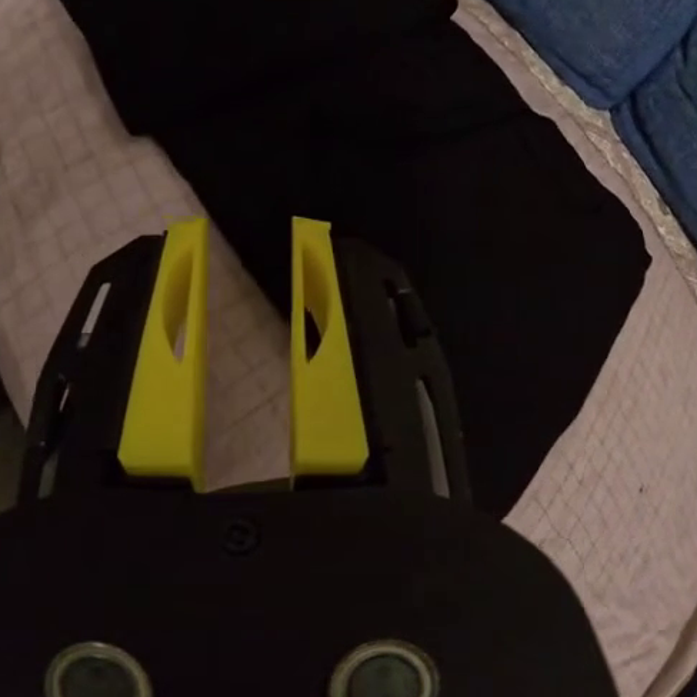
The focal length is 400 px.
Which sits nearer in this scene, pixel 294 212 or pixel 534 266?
pixel 294 212

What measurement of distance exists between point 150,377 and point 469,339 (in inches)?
9.46

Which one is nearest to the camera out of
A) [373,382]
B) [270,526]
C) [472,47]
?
[270,526]

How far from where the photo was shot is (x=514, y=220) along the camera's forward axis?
323mm

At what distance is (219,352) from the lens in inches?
8.79

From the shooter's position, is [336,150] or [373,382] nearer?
[373,382]

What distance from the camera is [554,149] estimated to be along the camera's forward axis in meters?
0.380

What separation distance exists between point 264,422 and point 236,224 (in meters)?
0.119

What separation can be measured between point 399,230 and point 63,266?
0.738ft

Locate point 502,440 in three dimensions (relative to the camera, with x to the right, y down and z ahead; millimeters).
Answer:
(106, 67, 276)

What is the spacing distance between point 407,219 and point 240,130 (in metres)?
0.135

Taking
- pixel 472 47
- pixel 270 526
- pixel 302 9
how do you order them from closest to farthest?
pixel 270 526
pixel 302 9
pixel 472 47

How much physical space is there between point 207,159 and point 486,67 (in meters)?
0.345

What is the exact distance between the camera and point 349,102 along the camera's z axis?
279 mm

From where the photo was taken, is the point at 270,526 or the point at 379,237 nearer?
the point at 270,526

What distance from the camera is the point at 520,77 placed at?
0.418 m

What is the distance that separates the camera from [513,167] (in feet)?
1.117

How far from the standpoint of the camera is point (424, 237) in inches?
11.06

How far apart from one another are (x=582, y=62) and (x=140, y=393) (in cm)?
66.5

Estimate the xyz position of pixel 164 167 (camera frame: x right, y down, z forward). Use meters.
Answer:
(-0.122, -0.117, 0.229)

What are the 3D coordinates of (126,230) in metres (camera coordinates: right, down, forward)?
(-0.138, -0.068, 0.216)

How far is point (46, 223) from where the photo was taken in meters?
0.197

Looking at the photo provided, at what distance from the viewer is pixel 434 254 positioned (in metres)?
0.282
